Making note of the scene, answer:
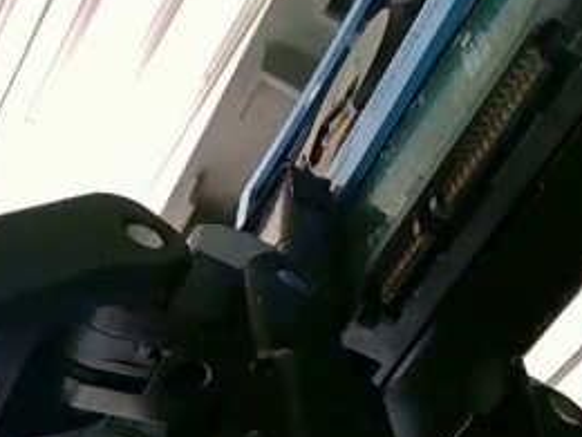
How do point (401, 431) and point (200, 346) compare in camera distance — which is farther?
point (401, 431)

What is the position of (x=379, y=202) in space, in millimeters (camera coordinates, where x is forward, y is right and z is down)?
(143, 14, -2)

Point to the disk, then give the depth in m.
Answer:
[475,77], 0.129 m

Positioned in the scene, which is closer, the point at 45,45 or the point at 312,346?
the point at 312,346

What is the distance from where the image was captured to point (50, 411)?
103 mm

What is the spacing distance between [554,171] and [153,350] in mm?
58

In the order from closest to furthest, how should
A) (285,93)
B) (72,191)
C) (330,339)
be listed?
(330,339), (285,93), (72,191)

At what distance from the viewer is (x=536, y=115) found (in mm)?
118

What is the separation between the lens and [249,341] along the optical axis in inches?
4.45

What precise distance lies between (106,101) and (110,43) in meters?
0.036

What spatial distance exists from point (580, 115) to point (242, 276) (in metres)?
0.049

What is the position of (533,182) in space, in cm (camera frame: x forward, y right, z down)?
(12.0, 3.3, -0.5)

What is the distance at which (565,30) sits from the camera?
0.115 metres

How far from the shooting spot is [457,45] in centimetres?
14.2

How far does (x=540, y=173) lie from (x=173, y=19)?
0.439 metres

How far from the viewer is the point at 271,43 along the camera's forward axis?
530 millimetres

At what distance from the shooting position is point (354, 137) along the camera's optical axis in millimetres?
166

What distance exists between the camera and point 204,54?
0.541m
